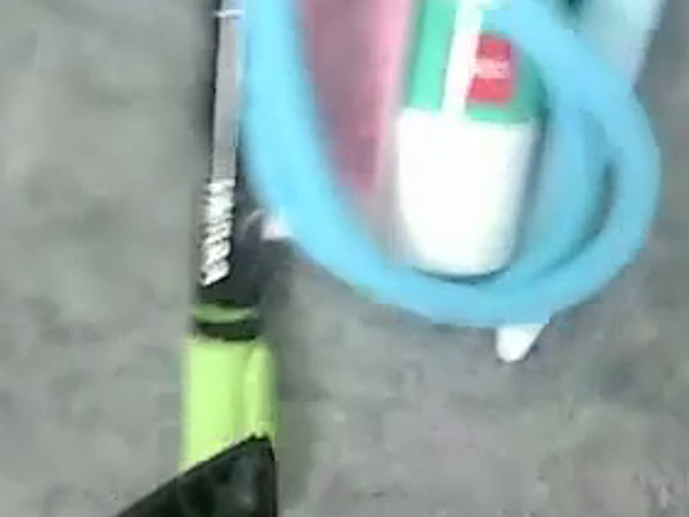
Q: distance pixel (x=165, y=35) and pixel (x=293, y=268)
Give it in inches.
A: ~1.6 in
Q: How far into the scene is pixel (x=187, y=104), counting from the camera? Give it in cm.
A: It's about 16.5 cm away.
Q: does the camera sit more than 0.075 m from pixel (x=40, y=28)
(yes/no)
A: Yes.
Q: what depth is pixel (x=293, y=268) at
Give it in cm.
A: 17.3 cm or so.
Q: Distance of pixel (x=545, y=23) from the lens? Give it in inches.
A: Roughly 5.6 in.
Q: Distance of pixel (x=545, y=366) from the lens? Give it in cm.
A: Looks like 17.8 cm.
